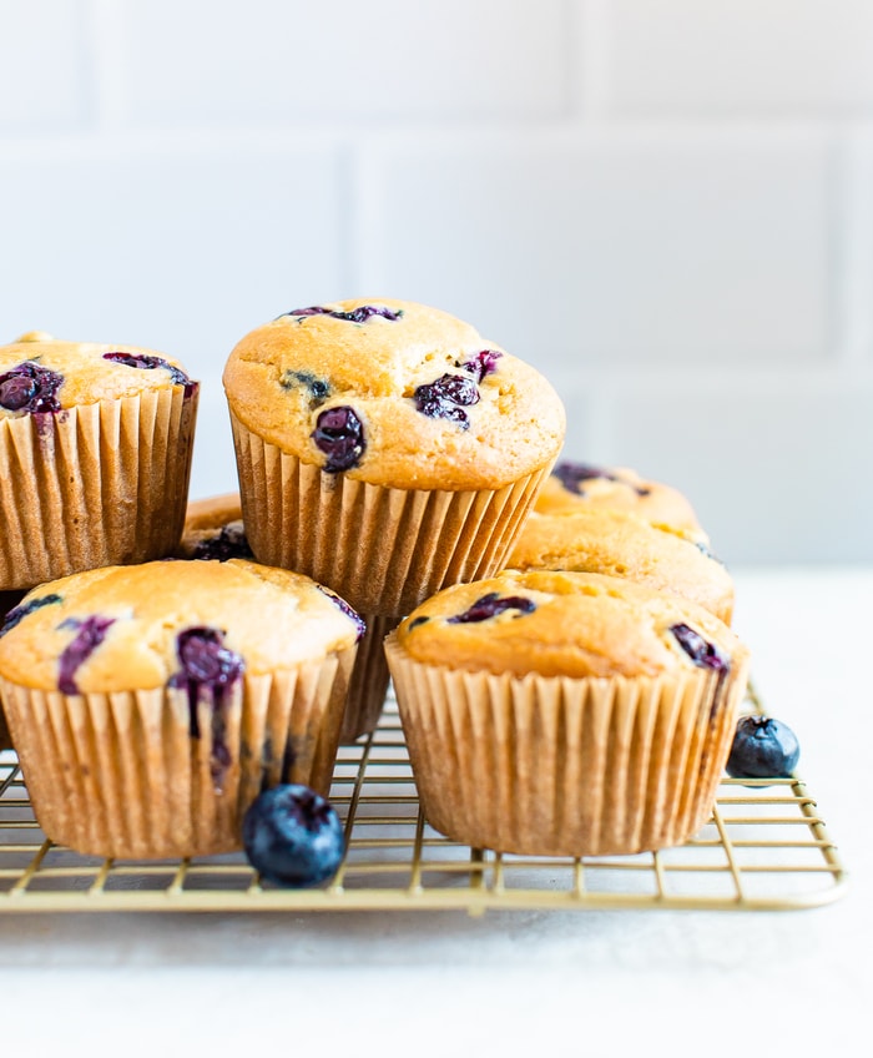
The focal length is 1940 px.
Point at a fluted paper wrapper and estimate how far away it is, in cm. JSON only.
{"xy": [564, 755], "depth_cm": 37.3}
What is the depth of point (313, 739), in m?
0.388
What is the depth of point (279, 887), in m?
0.361
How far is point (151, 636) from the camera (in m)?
0.376
